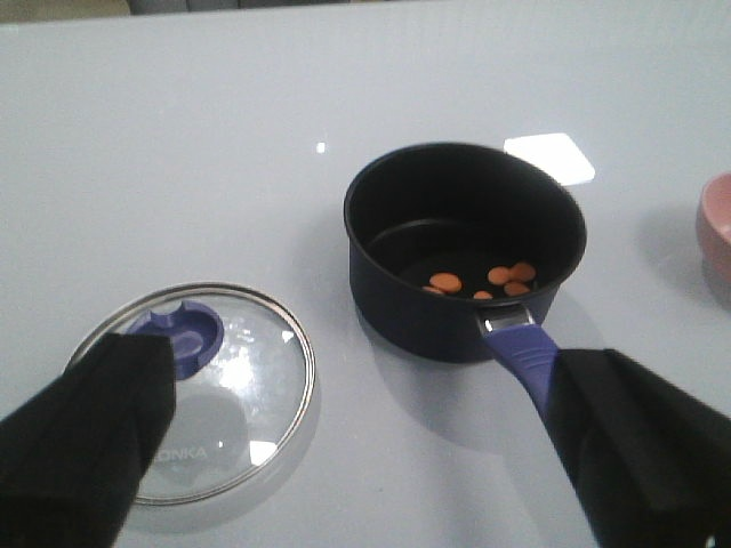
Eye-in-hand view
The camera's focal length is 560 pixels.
* **depth to the surface at column 476, row 79:** 683 mm.
* **Euclidean the surface at column 476, row 79–the surface at column 129, row 419:** 666 mm.
* **camera-nearest of the surface at column 465, row 331 and the surface at column 47, row 489:** The surface at column 47, row 489.
* **the surface at column 129, row 419 range from camera:** 82 mm.
* **the surface at column 375, row 194-to-surface at column 696, row 54 depth gap:** 309 mm.
* **sensor-to-surface at column 27, row 283 distance:** 444 mm.
* **distance the surface at column 696, row 54 to the surface at column 47, row 489:** 873 mm.
